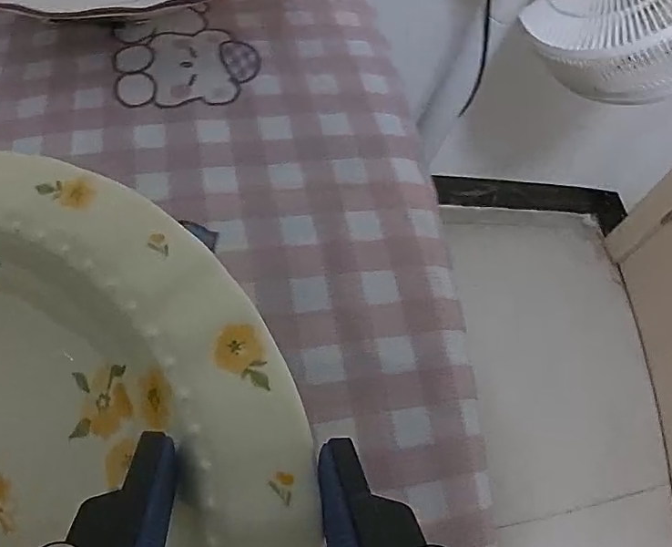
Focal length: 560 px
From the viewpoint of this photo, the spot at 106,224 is 0.13 metres away.
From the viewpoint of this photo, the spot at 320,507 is 0.11 metres away.
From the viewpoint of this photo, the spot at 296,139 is 0.21 metres away.
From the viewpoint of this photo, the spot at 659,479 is 0.99 metres away.
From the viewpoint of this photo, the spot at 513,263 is 1.14 metres away.
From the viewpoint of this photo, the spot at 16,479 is 0.12 metres away.
